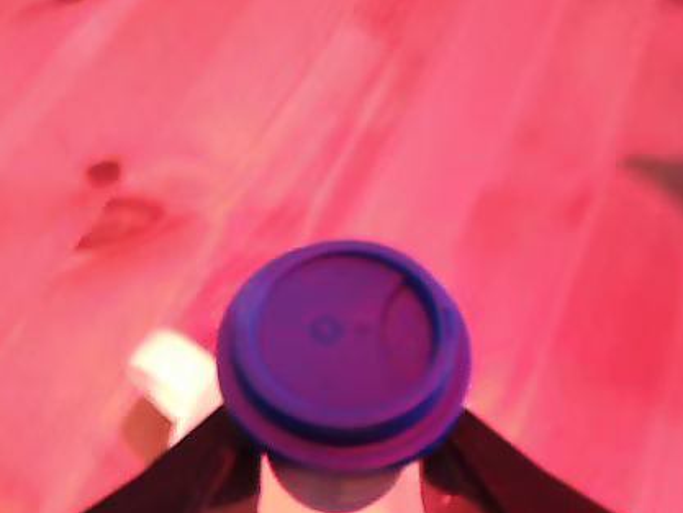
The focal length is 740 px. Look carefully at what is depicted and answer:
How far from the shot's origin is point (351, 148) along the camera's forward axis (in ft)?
1.086

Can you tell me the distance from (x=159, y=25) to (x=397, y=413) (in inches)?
11.99

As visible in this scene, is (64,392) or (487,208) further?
(487,208)

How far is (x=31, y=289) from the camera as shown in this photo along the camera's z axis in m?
0.284

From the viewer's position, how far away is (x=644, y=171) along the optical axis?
345 millimetres

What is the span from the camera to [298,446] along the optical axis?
0.092 meters

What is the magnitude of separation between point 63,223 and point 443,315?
23.8 cm

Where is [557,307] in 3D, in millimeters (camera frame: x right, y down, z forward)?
(88, 21, 309)

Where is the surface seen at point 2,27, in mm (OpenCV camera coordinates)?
(-158, -107, 337)

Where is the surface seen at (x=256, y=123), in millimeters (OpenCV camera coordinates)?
(-38, -60, 330)

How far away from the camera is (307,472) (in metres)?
0.096

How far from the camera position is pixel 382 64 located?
13.96 inches

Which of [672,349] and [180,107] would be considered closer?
[672,349]

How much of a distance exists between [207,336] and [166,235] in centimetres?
4.8

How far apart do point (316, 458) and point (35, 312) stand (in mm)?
221

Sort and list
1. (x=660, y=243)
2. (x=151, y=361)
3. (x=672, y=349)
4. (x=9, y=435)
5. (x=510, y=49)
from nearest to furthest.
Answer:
(x=151, y=361), (x=9, y=435), (x=672, y=349), (x=660, y=243), (x=510, y=49)

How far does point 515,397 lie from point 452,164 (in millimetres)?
106

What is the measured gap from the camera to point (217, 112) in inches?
13.01

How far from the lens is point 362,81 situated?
0.349m

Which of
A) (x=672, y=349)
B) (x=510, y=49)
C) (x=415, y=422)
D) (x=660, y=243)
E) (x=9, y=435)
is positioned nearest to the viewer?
(x=415, y=422)

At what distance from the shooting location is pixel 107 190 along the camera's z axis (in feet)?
1.005

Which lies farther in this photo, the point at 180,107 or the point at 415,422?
the point at 180,107

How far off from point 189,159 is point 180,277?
0.185 ft
